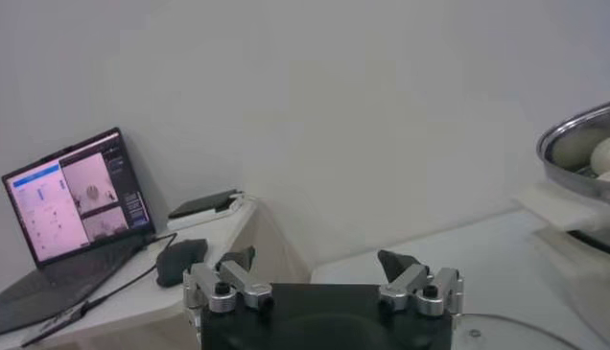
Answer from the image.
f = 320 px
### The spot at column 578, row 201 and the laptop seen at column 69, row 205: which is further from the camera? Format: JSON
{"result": "laptop seen at column 69, row 205"}

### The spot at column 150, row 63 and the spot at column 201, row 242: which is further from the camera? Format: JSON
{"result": "spot at column 150, row 63"}

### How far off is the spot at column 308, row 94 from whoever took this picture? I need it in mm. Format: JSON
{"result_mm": 632}

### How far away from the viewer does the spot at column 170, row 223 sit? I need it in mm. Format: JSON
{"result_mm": 675}

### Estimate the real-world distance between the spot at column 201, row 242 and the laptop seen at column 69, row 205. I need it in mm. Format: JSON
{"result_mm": 463}

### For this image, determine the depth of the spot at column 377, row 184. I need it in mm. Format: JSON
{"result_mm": 663}

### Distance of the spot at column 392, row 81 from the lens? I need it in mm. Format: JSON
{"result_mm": 604}

